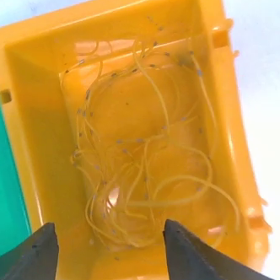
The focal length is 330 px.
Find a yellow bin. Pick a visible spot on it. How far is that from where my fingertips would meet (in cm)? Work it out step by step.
Where the fingertips would meet: pixel (111, 228), depth ≈ 14.9 cm
Yellow bin: pixel (33, 143), depth ≈ 18.3 cm
Ahead = object depth - fingertip depth = 18.3 - 14.9 = 3.4 cm
Right of the fingertips ≈ -4.4 cm
Down from the fingertips ≈ -4.3 cm
Total distance = sqrt(ahead^2 + right^2 + down^2) = sqrt(3.4^2 + (-4.4)^2 + (-4.3)^2) = 7.0 cm
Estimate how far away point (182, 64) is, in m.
0.220
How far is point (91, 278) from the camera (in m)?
0.222
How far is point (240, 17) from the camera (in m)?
0.214
